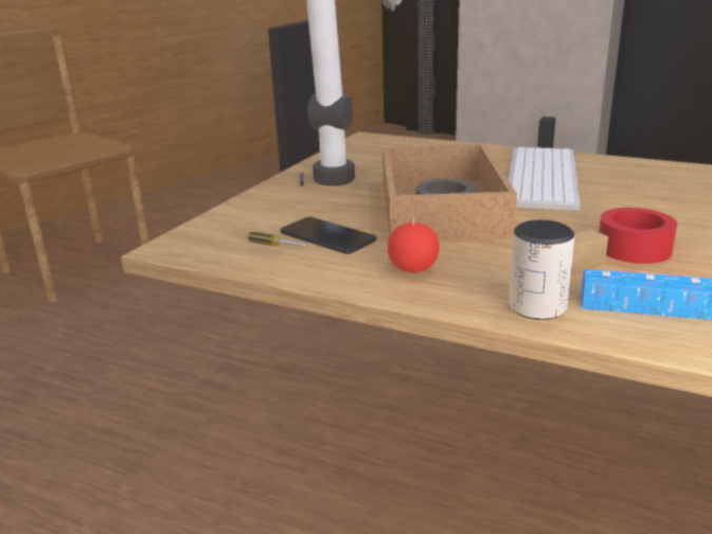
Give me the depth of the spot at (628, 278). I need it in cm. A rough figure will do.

I'd estimate 88 centimeters.

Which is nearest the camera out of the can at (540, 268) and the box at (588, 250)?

It looks like the can is nearer.

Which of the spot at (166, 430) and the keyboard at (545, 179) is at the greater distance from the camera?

The spot at (166, 430), I'd say.

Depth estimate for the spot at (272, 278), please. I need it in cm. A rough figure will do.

100 centimeters, roughly.

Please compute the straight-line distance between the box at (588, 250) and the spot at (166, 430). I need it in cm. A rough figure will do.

approx 121 centimeters

